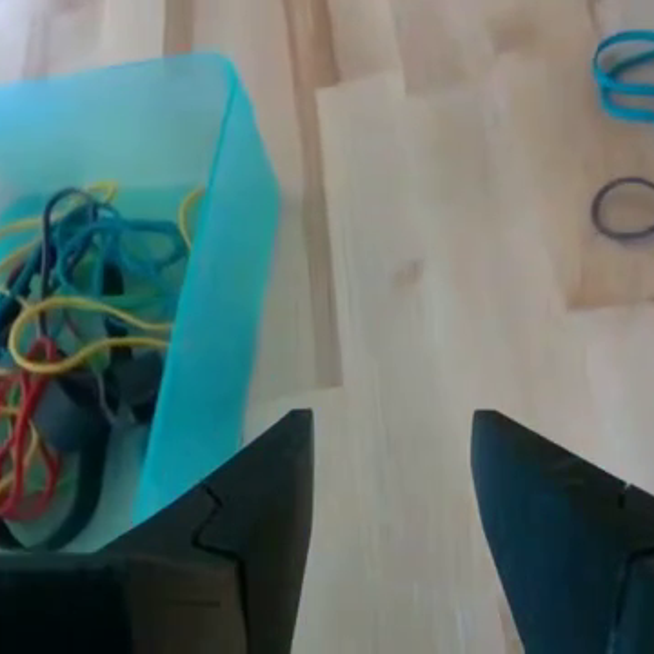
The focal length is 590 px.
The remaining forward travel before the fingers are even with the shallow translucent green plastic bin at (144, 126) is 18.1 centimeters.
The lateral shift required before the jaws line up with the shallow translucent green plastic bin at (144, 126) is 9.9 centimeters to the left.
